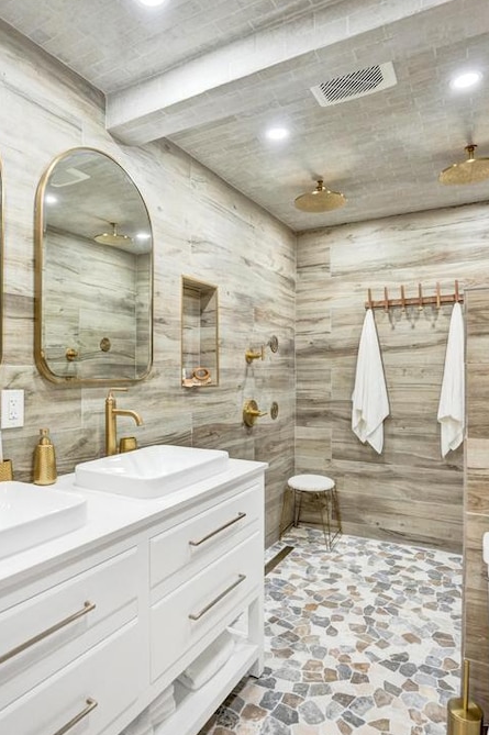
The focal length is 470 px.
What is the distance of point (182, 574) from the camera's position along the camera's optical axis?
1.49m

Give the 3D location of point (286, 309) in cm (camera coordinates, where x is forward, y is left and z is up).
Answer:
(381, -33, 47)

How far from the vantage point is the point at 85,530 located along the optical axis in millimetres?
1173

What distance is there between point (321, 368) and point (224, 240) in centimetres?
148

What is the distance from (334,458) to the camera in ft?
12.6

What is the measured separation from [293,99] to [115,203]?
2.88ft

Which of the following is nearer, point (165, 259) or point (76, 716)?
point (76, 716)

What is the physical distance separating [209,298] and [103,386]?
1.03 meters

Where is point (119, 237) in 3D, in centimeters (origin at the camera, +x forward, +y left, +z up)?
(207, 57, 59)

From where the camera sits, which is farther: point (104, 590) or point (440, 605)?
point (440, 605)

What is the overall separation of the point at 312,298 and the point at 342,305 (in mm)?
262

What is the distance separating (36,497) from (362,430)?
9.12 feet

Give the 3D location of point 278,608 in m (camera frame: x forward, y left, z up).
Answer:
(2.63, -0.18, -1.34)

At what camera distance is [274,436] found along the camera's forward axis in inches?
141

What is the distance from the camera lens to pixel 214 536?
1.64 metres

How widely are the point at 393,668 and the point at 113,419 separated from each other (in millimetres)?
1662

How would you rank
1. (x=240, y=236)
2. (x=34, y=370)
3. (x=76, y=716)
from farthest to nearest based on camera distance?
(x=240, y=236), (x=34, y=370), (x=76, y=716)

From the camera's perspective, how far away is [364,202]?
134 inches

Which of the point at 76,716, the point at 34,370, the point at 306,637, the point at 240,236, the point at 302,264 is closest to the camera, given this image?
the point at 76,716

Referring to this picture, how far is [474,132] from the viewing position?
246 centimetres

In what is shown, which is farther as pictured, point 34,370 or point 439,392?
point 439,392

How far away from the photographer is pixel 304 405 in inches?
156

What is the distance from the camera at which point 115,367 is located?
2.02 metres
